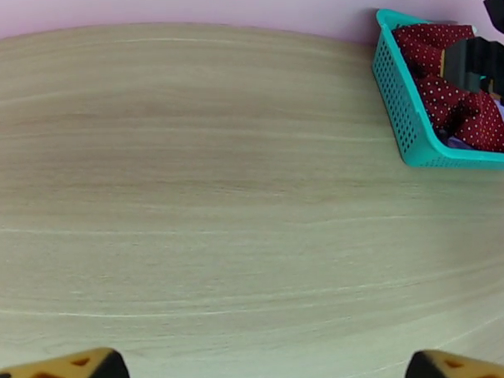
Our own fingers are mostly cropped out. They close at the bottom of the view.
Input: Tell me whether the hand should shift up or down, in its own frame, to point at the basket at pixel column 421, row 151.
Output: down
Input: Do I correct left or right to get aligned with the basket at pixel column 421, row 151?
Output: right
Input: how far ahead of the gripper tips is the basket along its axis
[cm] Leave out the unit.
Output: 34.7
